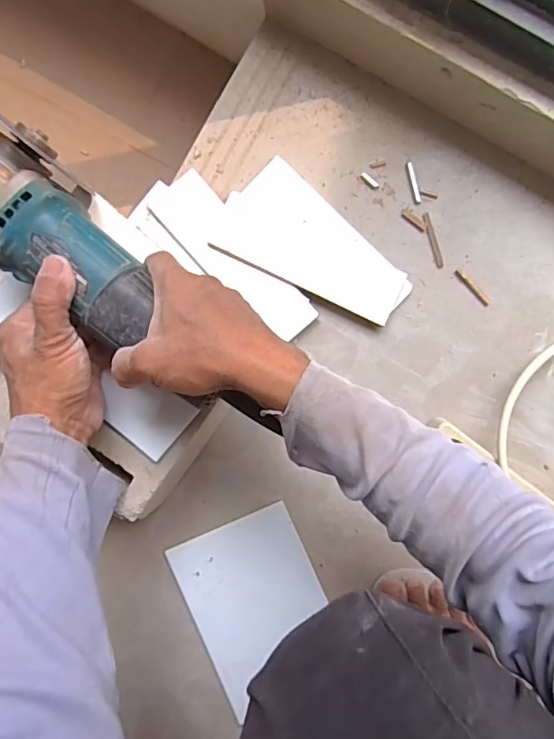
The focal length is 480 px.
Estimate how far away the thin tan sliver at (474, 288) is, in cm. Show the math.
Edge pixels: (455, 270), (489, 304)
True span ≈ 5.1 cm
Span in pixels = √((489 - 455)² + (304 - 270)²) = 48 px
Distance = focal length × true span / span in pixels = 480 × 5.1 / 48 = 51.0 cm
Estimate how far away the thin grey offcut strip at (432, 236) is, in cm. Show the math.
Edge pixels: (424, 212), (441, 268)
True span ≈ 6.1 cm
Span in pixels = √((441 - 424)² + (268 - 212)²) = 59 px
Distance = focal length × true span / span in pixels = 480 × 6.1 / 59 = 49.6 cm
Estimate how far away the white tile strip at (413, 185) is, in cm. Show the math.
Edge pixels: (408, 161), (418, 204)
True span ≈ 4.7 cm
Span in pixels = √((418 - 408)² + (204 - 161)²) = 44 px
Distance = focal length × true span / span in pixels = 480 × 4.7 / 44 = 51.3 cm
